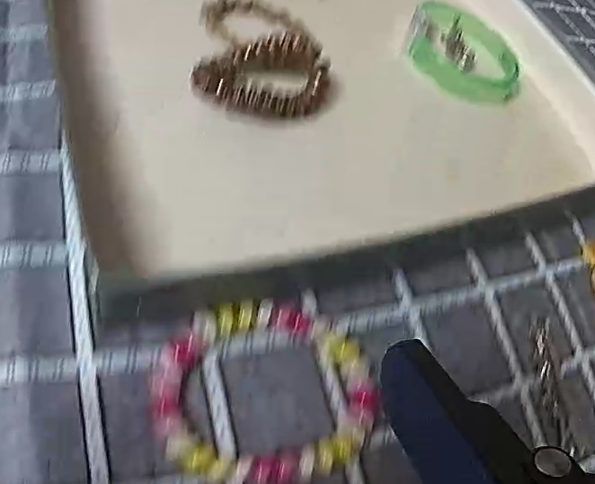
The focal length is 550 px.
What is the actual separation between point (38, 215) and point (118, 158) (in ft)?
0.128

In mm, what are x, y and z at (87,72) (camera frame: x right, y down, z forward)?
(-92, -76, 226)

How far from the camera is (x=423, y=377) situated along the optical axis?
10.2 cm

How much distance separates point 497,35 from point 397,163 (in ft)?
0.456

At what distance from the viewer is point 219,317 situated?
0.183m

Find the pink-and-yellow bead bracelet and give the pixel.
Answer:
(266, 392)

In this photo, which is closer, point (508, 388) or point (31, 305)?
point (31, 305)

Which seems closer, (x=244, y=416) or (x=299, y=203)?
(x=244, y=416)

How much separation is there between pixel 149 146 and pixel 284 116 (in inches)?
2.42

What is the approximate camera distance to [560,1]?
0.424m

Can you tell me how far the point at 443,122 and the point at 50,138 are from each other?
18.6 centimetres

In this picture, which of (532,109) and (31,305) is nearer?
(31,305)

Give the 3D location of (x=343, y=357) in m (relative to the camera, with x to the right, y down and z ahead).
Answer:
(0.017, 0.040, 0.190)

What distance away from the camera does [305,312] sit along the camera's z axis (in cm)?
19.6

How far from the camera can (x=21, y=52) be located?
8.94 inches

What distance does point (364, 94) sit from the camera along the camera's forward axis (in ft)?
0.867

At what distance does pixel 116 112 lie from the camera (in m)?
0.218

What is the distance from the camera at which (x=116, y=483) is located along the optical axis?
0.148 meters
